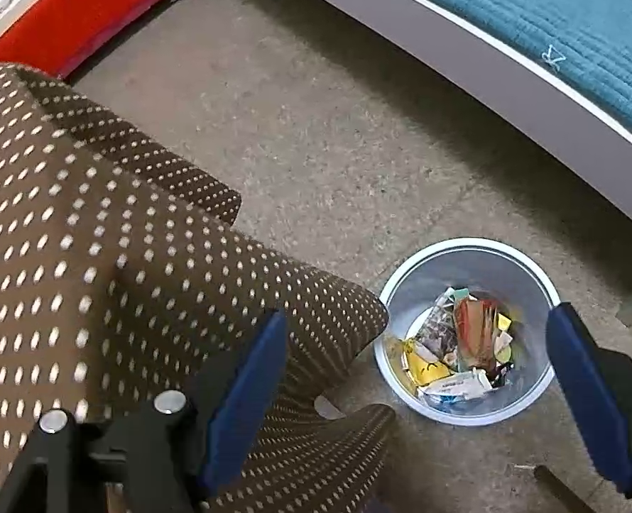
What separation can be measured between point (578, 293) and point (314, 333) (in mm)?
641

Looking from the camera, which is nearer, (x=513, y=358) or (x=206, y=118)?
(x=513, y=358)

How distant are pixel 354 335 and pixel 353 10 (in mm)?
600

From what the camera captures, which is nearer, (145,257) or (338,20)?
(145,257)

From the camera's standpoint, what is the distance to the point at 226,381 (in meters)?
0.093

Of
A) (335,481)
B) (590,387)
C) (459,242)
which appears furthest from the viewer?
(459,242)

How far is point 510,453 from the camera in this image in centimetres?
67.0

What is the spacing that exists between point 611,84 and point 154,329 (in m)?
0.519

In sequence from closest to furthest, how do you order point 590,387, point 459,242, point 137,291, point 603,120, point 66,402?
point 590,387 < point 66,402 < point 137,291 < point 603,120 < point 459,242

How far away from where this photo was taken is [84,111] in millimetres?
288

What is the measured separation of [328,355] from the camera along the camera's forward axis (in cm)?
35.8

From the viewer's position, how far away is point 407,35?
63.5 centimetres

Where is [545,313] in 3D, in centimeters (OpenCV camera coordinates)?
(31.2, 8.6, 54.3)

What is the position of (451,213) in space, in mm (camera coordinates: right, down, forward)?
(270, -85, 839)

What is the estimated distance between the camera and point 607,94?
1.315ft

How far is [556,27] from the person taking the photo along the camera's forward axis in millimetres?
437

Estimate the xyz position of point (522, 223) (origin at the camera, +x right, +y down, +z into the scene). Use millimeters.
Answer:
(409, -61, 799)

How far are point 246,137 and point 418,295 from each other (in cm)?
58.3

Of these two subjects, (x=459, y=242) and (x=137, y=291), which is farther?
(x=459, y=242)

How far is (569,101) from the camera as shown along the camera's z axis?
44.2 centimetres

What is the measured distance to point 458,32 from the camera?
1.726ft

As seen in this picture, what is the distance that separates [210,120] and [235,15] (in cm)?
40.7

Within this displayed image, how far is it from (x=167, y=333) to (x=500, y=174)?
0.828m
